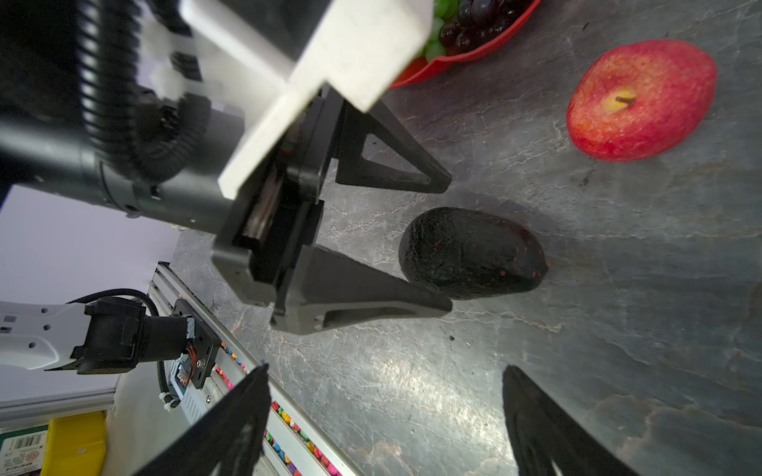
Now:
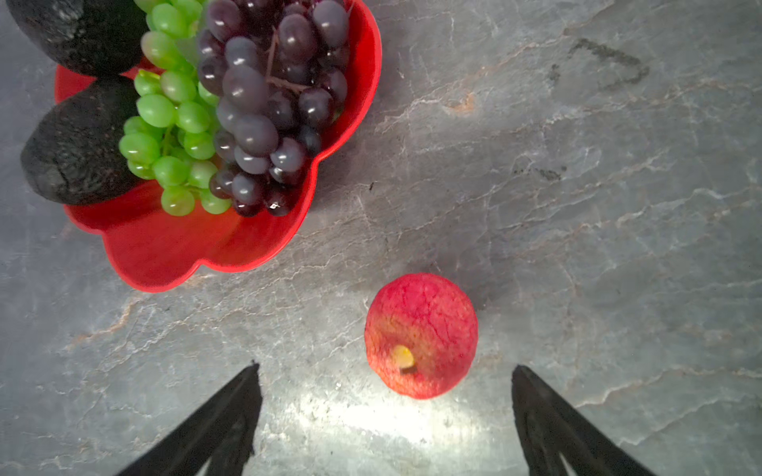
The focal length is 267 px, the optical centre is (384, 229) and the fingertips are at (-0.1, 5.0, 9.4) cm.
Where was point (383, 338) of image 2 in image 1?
[598, 83]
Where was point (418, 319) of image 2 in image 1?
[651, 50]
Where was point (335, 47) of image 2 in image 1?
out of view
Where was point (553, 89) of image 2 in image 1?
out of view
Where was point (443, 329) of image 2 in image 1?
[681, 54]
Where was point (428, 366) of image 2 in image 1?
[653, 89]
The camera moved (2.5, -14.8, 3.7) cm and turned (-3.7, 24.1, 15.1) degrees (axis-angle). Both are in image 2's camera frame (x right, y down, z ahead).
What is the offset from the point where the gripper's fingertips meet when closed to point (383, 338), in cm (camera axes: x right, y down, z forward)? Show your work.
Same point in image 1: (598, 83)
Lens distortion: small
Without the rotation = (598, 83) rotated by (3.7, -24.1, -15.1) degrees = (421, 57)
Disparity in y = 57 - 338 = -281 px
Pixels from centre = 57 - 229 = -172 px
Depth = (focal length × move down - pixels from centre × move ahead) / disparity = (267 × (-14.8) - (-172) × 3.7) / (-281) = (-3951.6 - (-636.4)) / (-281) = -3315.2 / (-281) = 11.8 cm
Right of the camera ≈ -0.1 cm
Down from the camera ≈ 4.5 cm
Offset = (right, down, depth) - fingertips = (-0.1, 4.5, 11.8) - (-0.1, 5.0, 9.4) = (0.0, -0.5, 2.4) cm
Would the fingertips close on that exact spot? no
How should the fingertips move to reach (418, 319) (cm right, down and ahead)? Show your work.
Same point in image 1: (651, 50)
Lens distortion: small
Without the rotation = (651, 50) rotated by (3.7, -24.1, -15.1) degrees = (451, 29)
Disparity in y = 29 - 319 = -290 px
Pixels from centre = 29 - 229 = -200 px
Depth = (focal length × move down - pixels from centre × move ahead) / disparity = (267 × (-14.8) - (-200) × 3.7) / (-290) = (-3951.6 - (-740)) / (-290) = -3211.6 / (-290) = 11.1 cm
Right of the camera ≈ 1.4 cm
Down from the camera ≈ 3.5 cm
Offset = (right, down, depth) - fingertips = (1.4, 3.5, 11.1) - (-0.1, 5.0, 9.4) = (1.5, -1.5, 1.7) cm
Would the fingertips close on that exact spot? no
